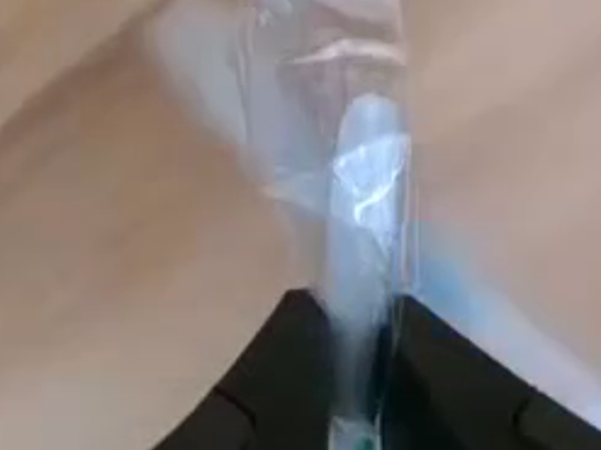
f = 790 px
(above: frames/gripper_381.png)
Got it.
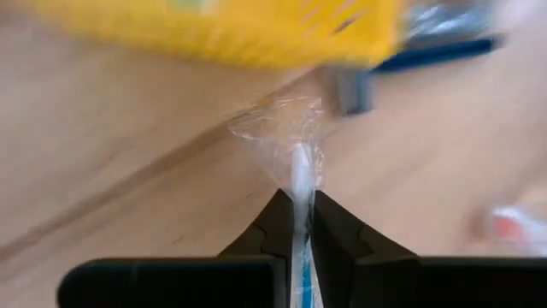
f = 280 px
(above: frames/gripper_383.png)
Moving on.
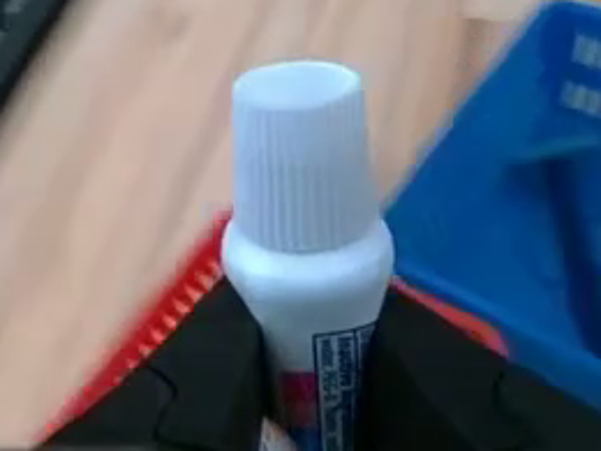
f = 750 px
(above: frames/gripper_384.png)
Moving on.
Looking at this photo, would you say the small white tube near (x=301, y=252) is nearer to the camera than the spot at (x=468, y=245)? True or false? True
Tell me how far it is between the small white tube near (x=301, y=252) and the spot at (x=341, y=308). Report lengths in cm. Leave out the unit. 0.7
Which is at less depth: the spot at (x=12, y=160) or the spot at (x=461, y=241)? spot at (x=461, y=241)
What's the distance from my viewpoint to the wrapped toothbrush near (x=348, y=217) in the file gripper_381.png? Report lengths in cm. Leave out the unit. 9.6
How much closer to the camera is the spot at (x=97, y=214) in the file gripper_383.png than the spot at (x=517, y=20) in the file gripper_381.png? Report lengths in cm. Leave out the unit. 7.3
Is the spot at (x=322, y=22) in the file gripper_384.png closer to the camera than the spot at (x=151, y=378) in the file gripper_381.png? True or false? False
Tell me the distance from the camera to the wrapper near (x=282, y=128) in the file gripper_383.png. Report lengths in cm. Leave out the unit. 12.3
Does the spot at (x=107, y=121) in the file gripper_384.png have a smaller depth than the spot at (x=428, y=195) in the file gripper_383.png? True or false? False
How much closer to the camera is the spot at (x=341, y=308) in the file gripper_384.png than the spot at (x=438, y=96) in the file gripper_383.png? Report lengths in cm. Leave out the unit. 7.1
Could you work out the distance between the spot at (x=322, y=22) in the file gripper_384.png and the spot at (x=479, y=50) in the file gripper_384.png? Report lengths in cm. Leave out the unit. 8.8
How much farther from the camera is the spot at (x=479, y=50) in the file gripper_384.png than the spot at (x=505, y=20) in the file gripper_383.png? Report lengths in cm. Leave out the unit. 21.8
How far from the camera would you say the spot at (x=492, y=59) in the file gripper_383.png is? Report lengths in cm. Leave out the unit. 16.9
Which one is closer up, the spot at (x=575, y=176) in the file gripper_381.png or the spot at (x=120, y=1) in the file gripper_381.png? spot at (x=120, y=1) in the file gripper_381.png
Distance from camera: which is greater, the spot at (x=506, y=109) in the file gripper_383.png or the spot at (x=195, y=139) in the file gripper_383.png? spot at (x=506, y=109) in the file gripper_383.png
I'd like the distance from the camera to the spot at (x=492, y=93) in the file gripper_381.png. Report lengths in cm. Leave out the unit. 17.4
